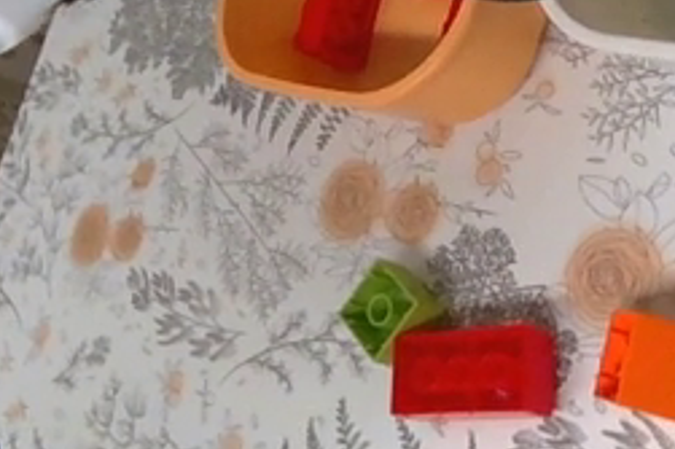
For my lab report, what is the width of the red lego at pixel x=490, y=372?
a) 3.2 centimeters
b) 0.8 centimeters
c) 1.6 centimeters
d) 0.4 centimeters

a) 3.2 centimeters

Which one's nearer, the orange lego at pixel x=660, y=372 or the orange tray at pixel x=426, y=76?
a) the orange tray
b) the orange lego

b) the orange lego

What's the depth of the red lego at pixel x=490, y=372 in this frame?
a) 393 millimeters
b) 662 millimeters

a) 393 millimeters

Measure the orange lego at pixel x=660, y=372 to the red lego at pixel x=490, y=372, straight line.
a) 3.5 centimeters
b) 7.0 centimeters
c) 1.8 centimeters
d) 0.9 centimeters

b) 7.0 centimeters

